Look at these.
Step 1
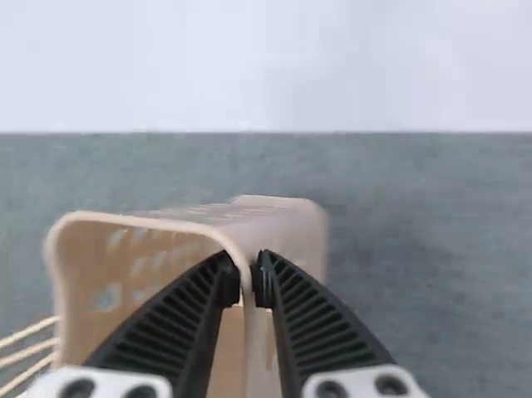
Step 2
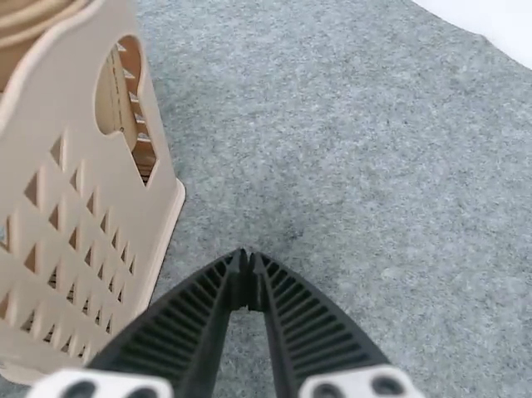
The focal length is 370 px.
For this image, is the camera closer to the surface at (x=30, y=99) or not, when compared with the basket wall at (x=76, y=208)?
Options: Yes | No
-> Yes
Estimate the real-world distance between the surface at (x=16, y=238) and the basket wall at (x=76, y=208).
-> 29 mm.
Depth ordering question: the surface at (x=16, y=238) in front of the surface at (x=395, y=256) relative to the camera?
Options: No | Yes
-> Yes
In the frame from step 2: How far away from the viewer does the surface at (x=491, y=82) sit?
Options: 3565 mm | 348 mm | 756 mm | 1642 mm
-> 348 mm
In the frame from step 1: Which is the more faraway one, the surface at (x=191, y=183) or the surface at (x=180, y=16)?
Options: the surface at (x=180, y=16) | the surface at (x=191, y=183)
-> the surface at (x=191, y=183)
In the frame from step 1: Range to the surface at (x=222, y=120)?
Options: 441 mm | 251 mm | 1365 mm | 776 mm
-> 441 mm
